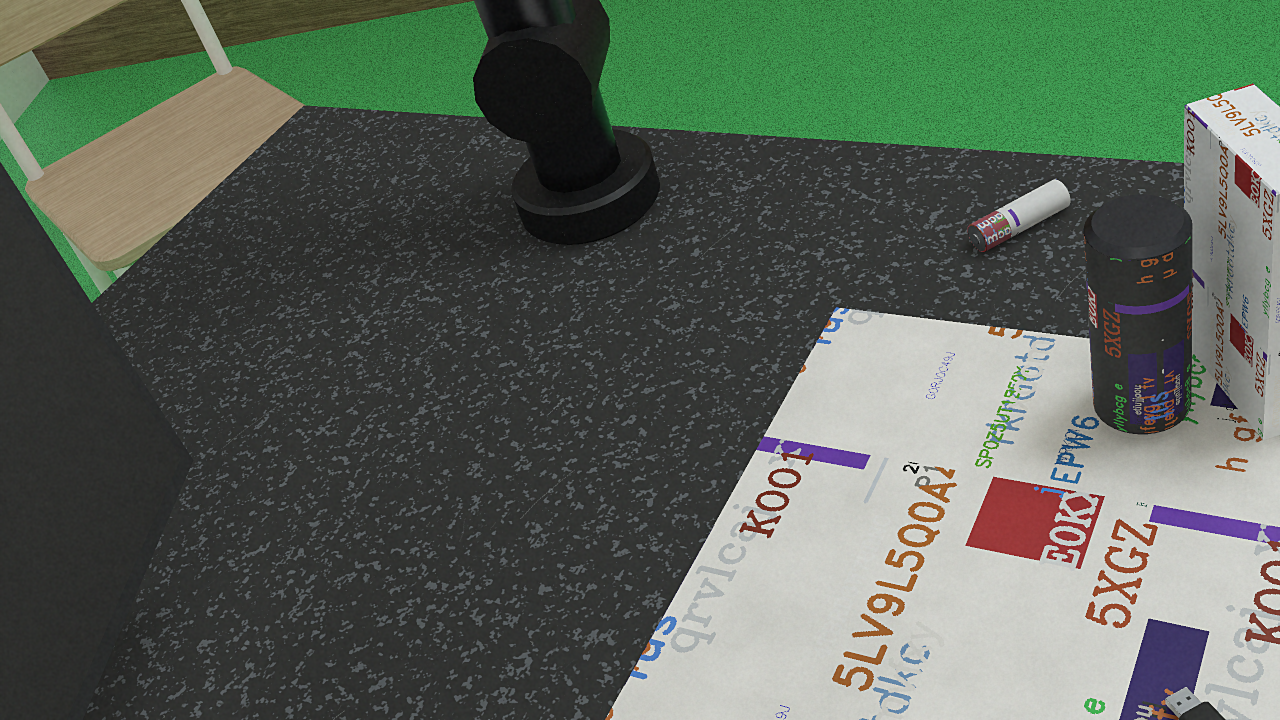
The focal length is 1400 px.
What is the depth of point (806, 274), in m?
0.972
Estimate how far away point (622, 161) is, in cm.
107.5
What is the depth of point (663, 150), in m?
1.139
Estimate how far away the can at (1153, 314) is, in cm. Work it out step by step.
Physical span ≈ 5.2 cm
Edge pixels: (1088, 314), (1191, 314)
Apparent span = 1191 − 1088 = 103 px
Distance from the camera = focal length × physical span / apparent span = 1400 × 5.2 / 103 = 70.7 cm
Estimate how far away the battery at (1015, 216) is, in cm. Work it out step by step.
Physical span ≈ 7.5 cm
Edge pixels: (971, 241), (1066, 189)
Apparent span = √((1066 − 971)² + (241 − 189)²) = 108 px
Distance from the camera = focal length × physical span / apparent span = 1400 × 7.5 / 108 = 97.2 cm
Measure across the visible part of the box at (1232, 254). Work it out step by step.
Physical span ≈ 17.6 cm
Edge pixels: (1232, 90), (1232, 401)
Apparent span = 401 − 90 = 311 px
